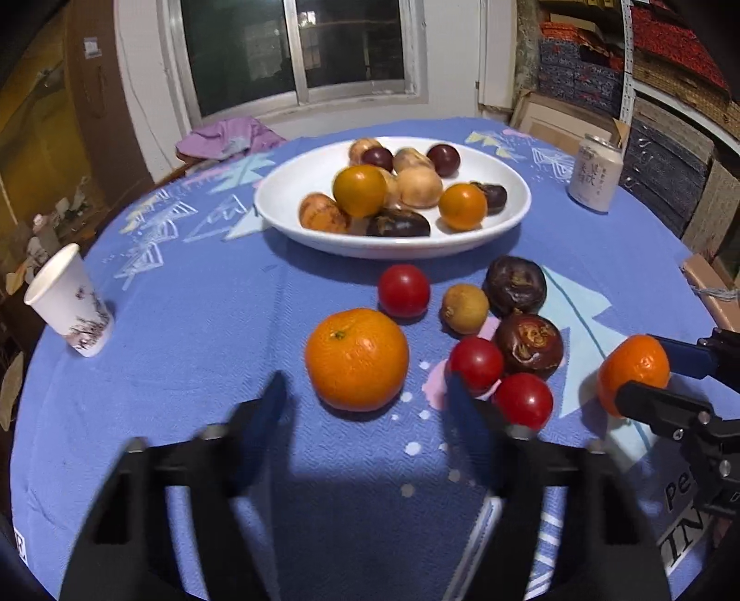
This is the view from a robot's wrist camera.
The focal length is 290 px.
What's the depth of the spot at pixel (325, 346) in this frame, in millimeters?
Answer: approximately 113 millimeters
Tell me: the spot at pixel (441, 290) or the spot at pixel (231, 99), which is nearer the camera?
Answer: the spot at pixel (441, 290)
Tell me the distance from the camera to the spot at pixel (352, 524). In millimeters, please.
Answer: approximately 95 millimeters
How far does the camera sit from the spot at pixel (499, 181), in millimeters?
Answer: approximately 254 millimeters
